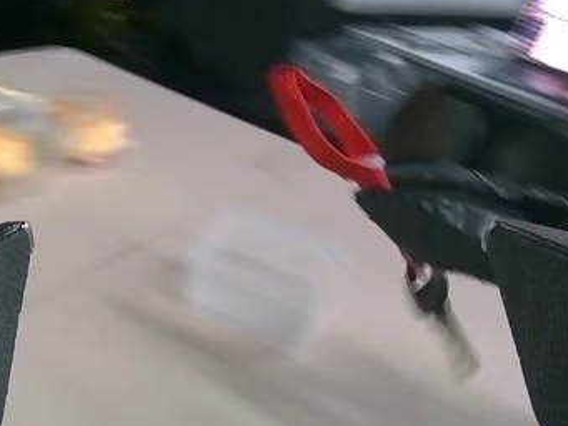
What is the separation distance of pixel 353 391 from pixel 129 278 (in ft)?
0.56

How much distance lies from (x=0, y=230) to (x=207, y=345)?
1.062 ft

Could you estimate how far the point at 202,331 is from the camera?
1.366 ft

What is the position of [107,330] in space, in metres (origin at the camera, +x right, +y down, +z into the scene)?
(-0.110, 0.074, 0.398)

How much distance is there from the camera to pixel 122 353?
1.258ft

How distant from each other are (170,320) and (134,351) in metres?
0.04

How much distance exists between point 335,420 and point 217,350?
8.4cm

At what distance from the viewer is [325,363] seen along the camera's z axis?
41.3 centimetres

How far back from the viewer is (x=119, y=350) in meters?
0.38

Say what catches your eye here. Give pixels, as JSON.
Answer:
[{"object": "small dark key", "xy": [447, 313]}]

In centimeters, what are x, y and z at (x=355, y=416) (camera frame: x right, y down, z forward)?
(4.0, 11.6, 37.8)

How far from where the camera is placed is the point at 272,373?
396mm

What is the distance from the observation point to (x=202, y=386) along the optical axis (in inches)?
14.71

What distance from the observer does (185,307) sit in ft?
1.43

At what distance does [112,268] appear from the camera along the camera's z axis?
45.4 centimetres
